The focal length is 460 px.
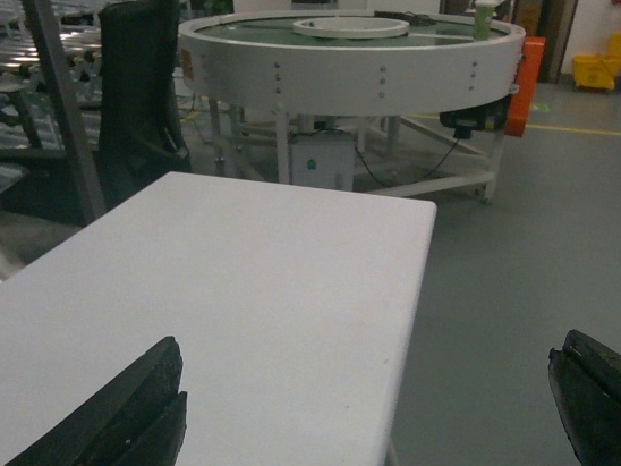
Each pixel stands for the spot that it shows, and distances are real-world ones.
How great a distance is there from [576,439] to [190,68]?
6.724 ft

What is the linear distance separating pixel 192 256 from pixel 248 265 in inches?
3.21

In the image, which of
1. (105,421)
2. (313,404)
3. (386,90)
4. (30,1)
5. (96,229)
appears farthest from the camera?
(386,90)

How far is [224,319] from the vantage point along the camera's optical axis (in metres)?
0.51

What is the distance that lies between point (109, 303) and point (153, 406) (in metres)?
0.49

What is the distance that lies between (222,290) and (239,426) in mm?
200

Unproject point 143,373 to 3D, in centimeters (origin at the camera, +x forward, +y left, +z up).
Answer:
(8.6, 3.1, -2.6)

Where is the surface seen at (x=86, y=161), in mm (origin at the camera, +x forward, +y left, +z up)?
(1105, 526, 168)

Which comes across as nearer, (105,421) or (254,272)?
(105,421)

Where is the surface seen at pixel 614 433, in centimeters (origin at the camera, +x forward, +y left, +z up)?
(8.1, -5.6, -3.7)

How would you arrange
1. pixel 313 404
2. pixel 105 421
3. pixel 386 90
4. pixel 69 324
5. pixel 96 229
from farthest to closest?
1. pixel 386 90
2. pixel 96 229
3. pixel 69 324
4. pixel 313 404
5. pixel 105 421

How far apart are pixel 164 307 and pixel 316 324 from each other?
0.17 meters

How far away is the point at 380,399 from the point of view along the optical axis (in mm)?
399

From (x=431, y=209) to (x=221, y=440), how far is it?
19.14 inches

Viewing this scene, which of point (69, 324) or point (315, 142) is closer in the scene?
point (69, 324)

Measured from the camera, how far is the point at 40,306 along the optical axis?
1.747 ft

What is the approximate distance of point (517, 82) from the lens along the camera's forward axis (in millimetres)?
2025

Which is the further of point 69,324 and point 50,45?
point 50,45

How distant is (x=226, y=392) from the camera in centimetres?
41.1

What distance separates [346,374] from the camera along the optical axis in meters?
0.42

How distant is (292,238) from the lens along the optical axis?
0.65m

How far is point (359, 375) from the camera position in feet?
1.39

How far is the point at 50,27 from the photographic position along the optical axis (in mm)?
976
